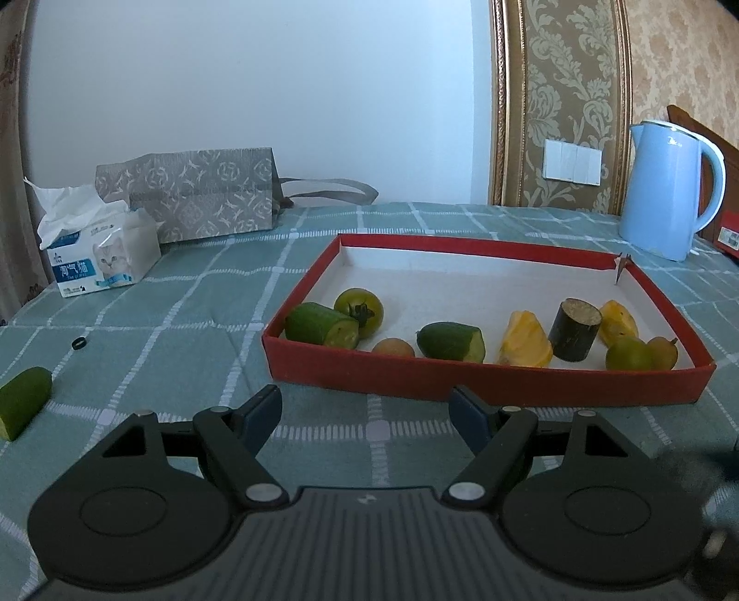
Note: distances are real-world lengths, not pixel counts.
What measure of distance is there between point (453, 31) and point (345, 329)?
2.470 ft

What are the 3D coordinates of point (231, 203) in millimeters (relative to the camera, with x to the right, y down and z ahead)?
(-189, -147, 445)

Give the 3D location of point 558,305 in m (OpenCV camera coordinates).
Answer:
(0.175, -0.002, 0.281)

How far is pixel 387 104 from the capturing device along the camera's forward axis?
25.76 inches

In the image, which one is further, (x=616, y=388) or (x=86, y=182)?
(x=86, y=182)

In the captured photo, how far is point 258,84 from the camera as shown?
0.608m

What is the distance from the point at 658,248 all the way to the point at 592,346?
1.287 feet

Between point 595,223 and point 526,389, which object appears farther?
point 595,223

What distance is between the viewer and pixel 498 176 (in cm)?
64.9

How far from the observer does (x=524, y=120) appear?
0.595 metres

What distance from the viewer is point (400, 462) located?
16.1cm

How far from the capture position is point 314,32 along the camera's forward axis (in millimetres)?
559

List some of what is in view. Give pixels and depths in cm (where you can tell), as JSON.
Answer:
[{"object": "small black ring", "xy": [79, 342]}, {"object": "red tray", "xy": [486, 377], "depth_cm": 17.9}, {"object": "green tomato", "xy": [359, 306], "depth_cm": 23.1}, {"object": "blue kettle", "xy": [670, 189]}, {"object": "patterned grey bag", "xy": [199, 194], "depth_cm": 43.0}, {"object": "tissue box", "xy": [99, 259], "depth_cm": 31.0}]

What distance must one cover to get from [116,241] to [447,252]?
0.363 m

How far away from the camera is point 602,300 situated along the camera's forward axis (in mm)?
288

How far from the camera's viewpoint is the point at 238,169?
1.400ft

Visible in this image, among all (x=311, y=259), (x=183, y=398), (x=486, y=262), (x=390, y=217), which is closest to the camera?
(x=183, y=398)

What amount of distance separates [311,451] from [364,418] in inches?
1.43
